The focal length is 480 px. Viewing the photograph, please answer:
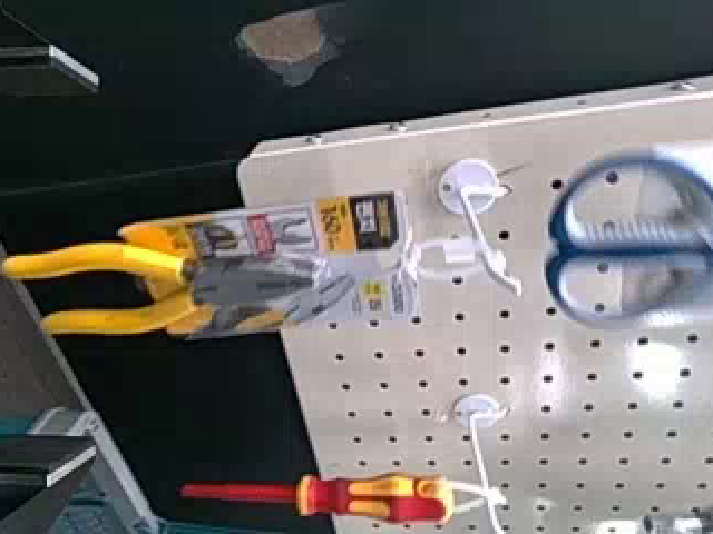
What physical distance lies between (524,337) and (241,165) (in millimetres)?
218

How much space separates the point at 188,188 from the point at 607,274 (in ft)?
0.94

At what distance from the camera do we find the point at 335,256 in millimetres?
226

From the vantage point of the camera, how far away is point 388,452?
40.2cm

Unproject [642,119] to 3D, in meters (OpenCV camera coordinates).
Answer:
(0.150, -0.078, 0.260)

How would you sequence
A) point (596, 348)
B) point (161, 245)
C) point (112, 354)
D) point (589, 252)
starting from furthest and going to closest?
point (112, 354) > point (596, 348) > point (161, 245) > point (589, 252)

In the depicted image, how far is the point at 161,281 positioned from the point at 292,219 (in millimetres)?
78

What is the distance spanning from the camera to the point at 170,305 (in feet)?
0.79

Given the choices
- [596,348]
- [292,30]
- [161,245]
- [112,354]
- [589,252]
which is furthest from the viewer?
[112,354]

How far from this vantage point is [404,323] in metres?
0.34

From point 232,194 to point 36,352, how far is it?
0.28 m

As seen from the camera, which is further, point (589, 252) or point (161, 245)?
point (161, 245)

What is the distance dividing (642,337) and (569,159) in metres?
0.14

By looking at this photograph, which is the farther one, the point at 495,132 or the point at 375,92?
the point at 375,92

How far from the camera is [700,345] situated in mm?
324

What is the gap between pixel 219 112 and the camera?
0.33 m

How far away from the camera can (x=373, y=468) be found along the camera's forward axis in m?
0.41

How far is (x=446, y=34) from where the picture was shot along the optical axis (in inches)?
11.55

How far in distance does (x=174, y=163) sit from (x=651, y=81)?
0.32 metres

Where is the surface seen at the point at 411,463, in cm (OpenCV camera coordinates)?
(4.5, 16.5, 40.6)

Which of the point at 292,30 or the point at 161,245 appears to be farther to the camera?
the point at 292,30

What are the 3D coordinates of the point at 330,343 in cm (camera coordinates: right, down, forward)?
(-1.9, 5.6, 35.1)

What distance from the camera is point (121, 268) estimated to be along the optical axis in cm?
22.4
